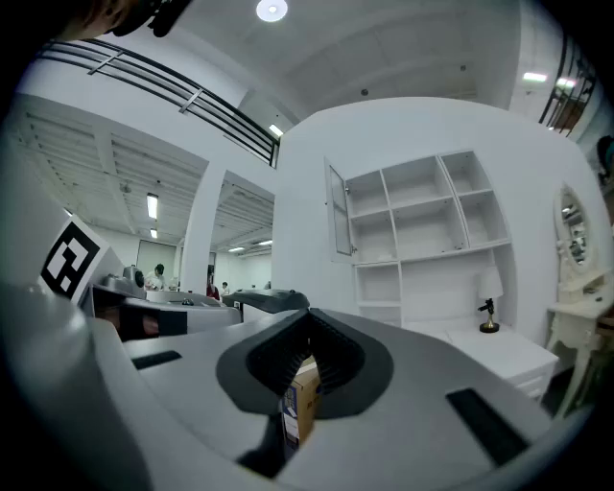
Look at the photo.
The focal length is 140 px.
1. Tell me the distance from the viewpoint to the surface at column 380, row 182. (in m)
1.05 metres
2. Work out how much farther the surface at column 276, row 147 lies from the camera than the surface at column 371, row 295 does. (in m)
1.53 metres
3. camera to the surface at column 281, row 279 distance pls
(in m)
1.67 metres
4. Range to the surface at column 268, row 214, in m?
3.36 metres
